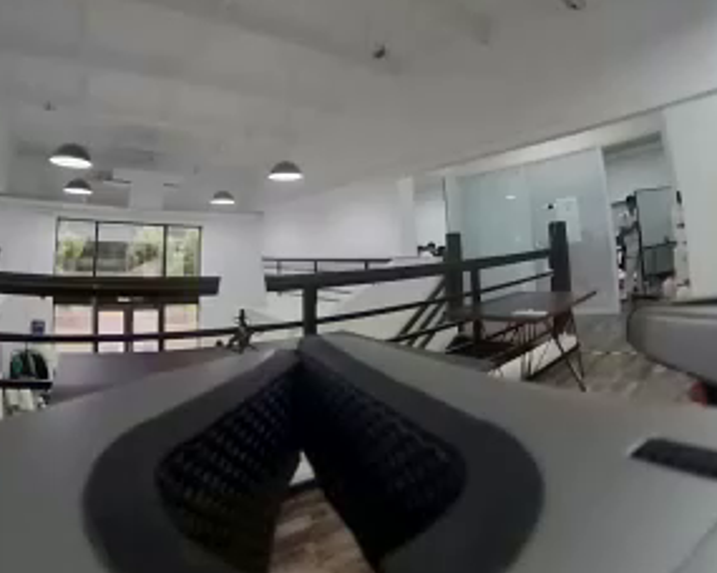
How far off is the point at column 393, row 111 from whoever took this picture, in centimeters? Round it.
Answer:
around 500cm
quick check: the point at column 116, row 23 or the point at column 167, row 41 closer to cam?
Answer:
the point at column 116, row 23
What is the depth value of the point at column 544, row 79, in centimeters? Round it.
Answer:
around 363cm
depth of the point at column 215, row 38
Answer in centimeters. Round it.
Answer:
around 325cm
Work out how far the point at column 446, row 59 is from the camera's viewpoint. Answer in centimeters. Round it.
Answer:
around 429cm
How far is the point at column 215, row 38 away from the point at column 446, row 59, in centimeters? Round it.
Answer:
around 294cm
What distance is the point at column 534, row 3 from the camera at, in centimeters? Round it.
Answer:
around 311cm
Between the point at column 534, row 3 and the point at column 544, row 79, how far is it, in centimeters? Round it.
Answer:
around 83cm
